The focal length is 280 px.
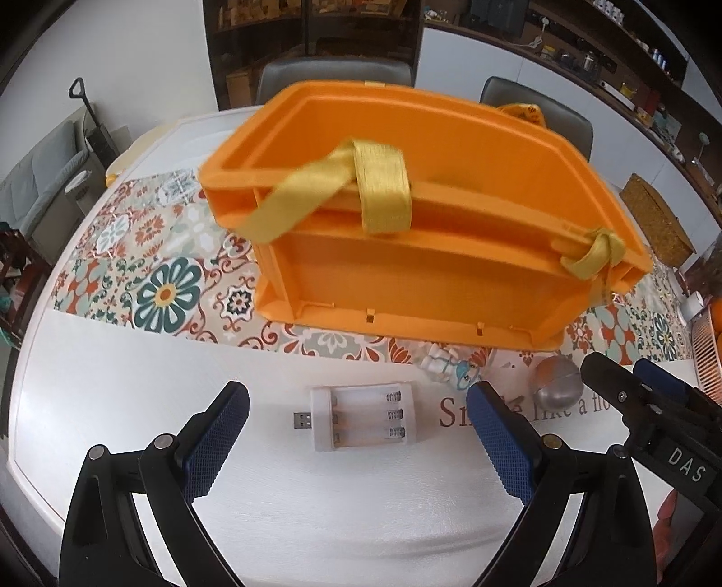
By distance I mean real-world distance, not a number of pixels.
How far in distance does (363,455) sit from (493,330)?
0.15 metres

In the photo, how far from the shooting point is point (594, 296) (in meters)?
0.13

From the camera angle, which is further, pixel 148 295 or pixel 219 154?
pixel 148 295

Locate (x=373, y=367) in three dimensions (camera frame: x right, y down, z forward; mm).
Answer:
(12, 48, 219)

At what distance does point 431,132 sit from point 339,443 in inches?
11.24

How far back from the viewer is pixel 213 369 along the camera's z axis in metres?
0.21

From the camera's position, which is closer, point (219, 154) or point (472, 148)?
point (219, 154)

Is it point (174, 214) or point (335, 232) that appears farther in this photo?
point (174, 214)

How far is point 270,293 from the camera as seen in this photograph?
0.21m

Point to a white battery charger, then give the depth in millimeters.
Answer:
(361, 416), 193 millimeters

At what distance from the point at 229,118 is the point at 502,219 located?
0.65 metres

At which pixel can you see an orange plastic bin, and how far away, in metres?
(420, 281), 0.180 metres

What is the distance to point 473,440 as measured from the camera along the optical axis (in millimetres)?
190

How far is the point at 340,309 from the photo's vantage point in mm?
224

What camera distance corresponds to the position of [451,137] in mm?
227

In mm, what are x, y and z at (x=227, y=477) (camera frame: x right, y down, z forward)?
(-100, 129, 166)

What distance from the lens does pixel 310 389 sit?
20.7 centimetres

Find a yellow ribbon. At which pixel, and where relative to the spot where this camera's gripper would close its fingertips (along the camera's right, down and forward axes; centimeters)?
(383, 190), offset (1.0, -8.1, -2.8)

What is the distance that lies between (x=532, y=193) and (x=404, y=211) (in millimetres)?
254

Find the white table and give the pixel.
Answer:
(112, 398)

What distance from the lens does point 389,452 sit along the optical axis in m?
0.18
